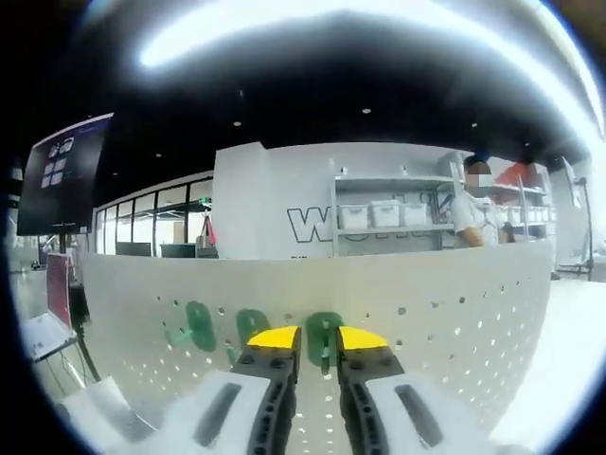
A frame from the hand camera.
Okay, how far behind the surface at <215, 315> does the surface at <387, 178> sit? (in centimetres)
Answer: About 189.3 cm
Okay, how far behind the surface at <183, 320> does the surface at <156, 209> sit? (in centimetres)
Answer: About 335.3 cm
What's the straight distance from the surface at <226, 278> over to the surface at <450, 363>? (in centimetres)
Answer: About 19.2 cm
Can you measure the surface at <183, 320> to the surface at <156, 209>? (in centimetres)
Answer: About 487.1 cm
Estimate how far the surface at <387, 178> lies from the surface at <369, 329> in the physical scene. (in centimetres)
Answer: About 214.8 cm
